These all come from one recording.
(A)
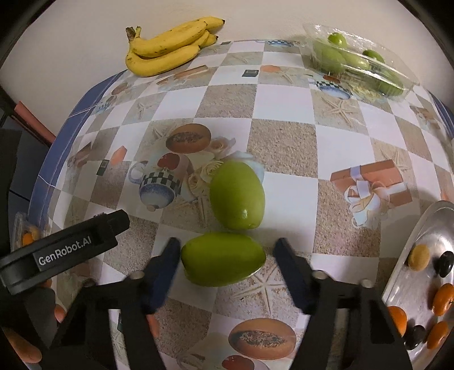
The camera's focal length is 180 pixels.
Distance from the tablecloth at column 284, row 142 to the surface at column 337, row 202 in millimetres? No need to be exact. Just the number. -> 73
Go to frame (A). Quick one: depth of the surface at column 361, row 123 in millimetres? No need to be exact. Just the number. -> 140
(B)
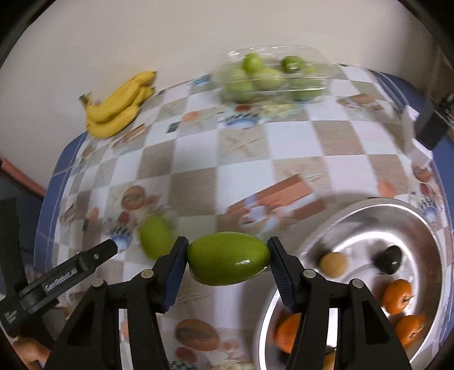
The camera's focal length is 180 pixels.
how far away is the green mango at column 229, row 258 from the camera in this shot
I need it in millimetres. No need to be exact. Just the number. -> 96
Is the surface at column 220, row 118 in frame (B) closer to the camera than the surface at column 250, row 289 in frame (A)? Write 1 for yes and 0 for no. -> 0
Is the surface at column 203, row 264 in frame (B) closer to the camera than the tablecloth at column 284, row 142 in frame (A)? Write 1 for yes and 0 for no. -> 1
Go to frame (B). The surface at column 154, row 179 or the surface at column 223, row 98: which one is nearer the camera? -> surface at column 154, row 179
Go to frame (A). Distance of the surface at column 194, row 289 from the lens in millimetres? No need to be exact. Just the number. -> 125
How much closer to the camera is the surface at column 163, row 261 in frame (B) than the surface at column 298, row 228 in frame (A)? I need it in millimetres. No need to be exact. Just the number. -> 37
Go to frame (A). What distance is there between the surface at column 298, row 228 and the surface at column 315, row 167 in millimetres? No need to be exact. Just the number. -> 56
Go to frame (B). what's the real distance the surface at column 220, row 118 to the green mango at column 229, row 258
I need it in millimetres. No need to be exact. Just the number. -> 216
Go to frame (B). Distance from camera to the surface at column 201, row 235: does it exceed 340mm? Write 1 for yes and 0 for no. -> 0
